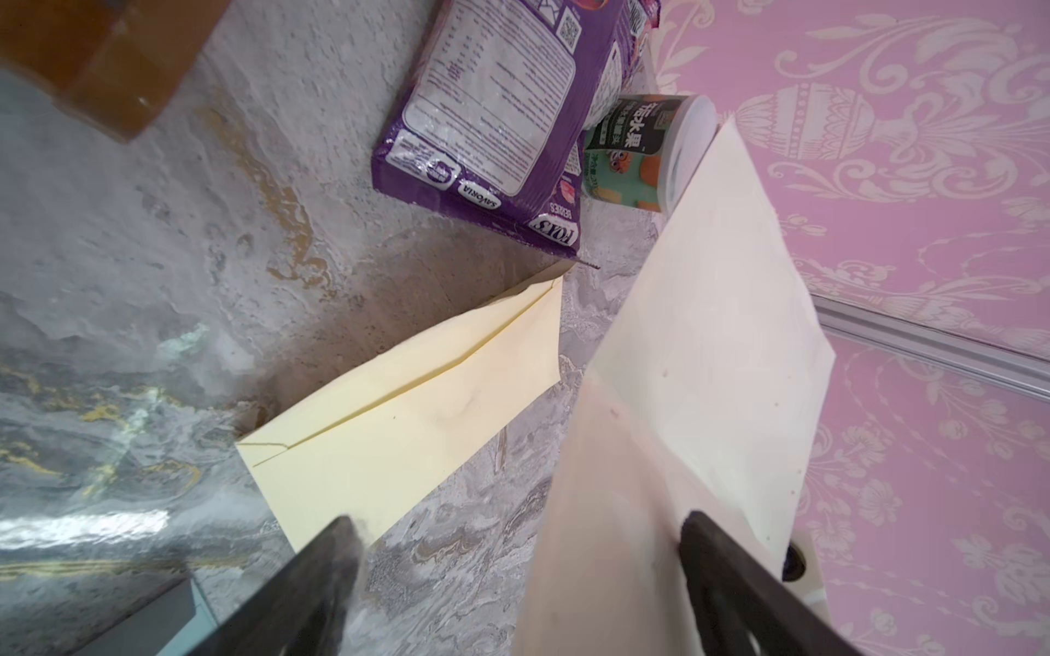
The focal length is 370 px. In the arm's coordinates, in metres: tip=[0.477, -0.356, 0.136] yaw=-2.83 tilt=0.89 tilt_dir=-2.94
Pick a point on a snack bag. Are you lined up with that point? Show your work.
Snack bag: at (499, 113)
Going straight down, the gripper lands at: (310, 354)
Error right in the image ≈ 0.091 m
Error up in the image ≈ 0.082 m
Image right, in the arm's axes = (cos(yaw), sin(yaw)) = (cos(-2.83), sin(-2.83)) = (-0.952, -0.307)
Image up, in the arm's axes = (-sin(yaw), cos(yaw)) = (0.307, -0.952)
Move = error right · image right + error up · image up = 0.091 · (-0.952, -0.307) + 0.082 · (0.307, -0.952) = (-0.061, -0.106) m
Target = tip + move = (0.477, -0.356) + (-0.061, -0.106) = (0.416, -0.462) m
Distance to move = √((-0.061)² + (-0.106)²) = 0.122 m
Lined up (within 0.02 m)? 0.122 ≥ 0.02, so no
